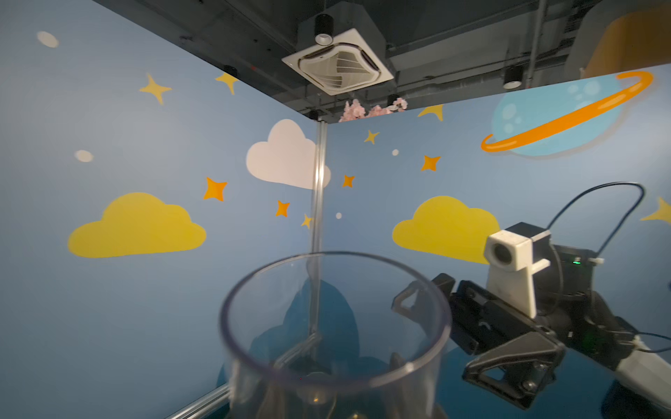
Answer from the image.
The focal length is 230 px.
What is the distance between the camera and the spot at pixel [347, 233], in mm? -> Around 932 mm.
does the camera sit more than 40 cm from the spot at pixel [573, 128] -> Yes.
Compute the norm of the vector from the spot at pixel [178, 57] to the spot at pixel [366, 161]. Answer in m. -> Around 0.598 m.
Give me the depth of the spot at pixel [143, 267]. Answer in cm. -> 52.9 cm or so.
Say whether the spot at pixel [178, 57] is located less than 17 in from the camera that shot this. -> No.
